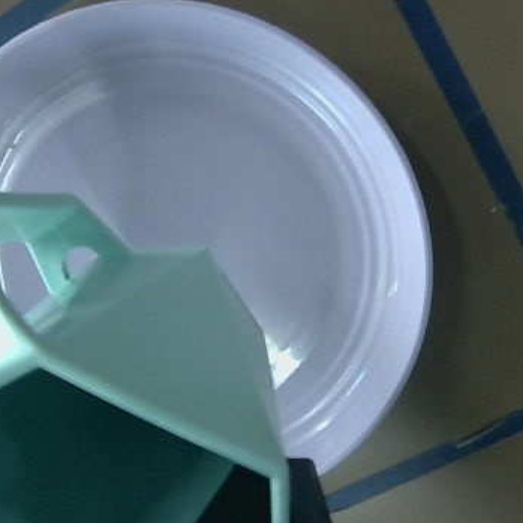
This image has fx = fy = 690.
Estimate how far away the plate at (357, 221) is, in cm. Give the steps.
Actual span: about 18.4 cm
Opposite edges: (3, 46), (421, 335)
Span in pixels = sqrt((421 - 3)^2 + (335 - 46)^2) = 508 px
Depth = focal length * actual span / span in pixels = 690 * 18.4 / 508 = 25.0 cm
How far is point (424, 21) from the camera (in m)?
0.245
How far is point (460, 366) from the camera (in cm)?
27.6
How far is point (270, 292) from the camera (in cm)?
27.3
